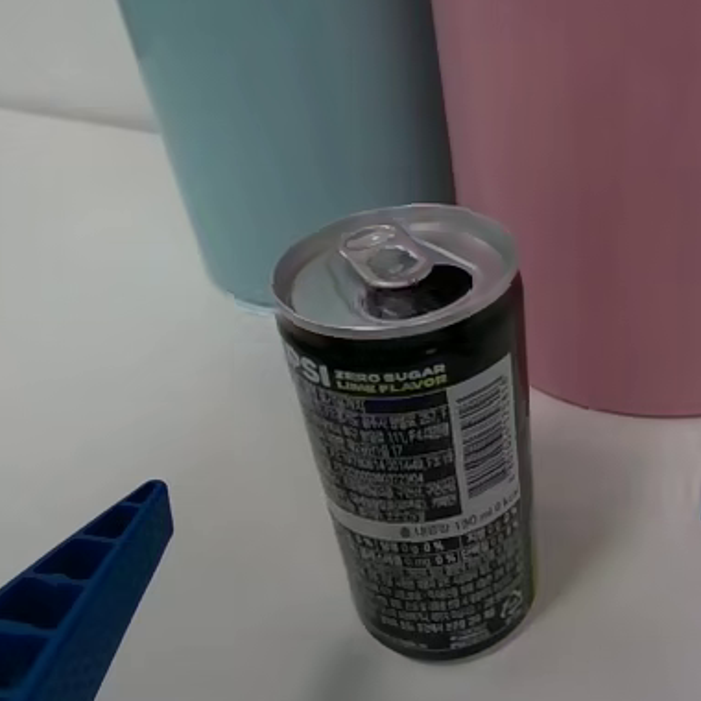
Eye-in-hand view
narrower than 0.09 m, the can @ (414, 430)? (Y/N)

Y.

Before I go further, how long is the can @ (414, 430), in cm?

Around 11.2 cm long.

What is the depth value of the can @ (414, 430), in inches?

Depth: 5.5 in.

